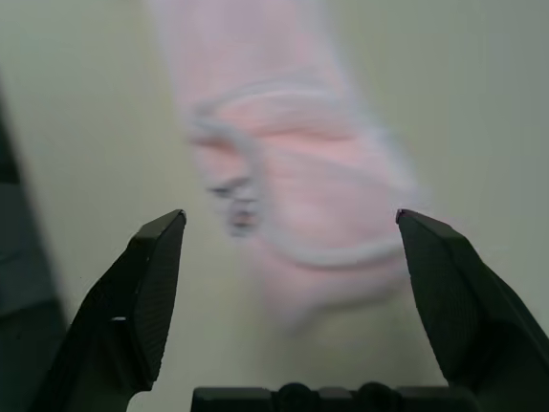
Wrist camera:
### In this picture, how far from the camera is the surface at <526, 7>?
The depth of the surface at <526, 7> is 26.1 centimeters.

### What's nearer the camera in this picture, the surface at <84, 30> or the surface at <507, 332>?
Of the two, the surface at <84, 30> and the surface at <507, 332>, the one nearest the camera is the surface at <507, 332>.

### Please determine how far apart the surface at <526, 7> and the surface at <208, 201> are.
The segment joining the surface at <526, 7> and the surface at <208, 201> has a length of 25.5 centimeters.

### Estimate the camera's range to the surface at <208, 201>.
From where the picture was taken, the surface at <208, 201> is about 26.0 centimeters away.

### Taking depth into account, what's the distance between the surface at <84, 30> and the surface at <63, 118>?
Going straight from the surface at <84, 30> to the surface at <63, 118> covers 7.1 centimeters.

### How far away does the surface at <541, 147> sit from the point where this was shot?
Relative to the camera, the surface at <541, 147> sits at a depth of 24.9 centimeters.

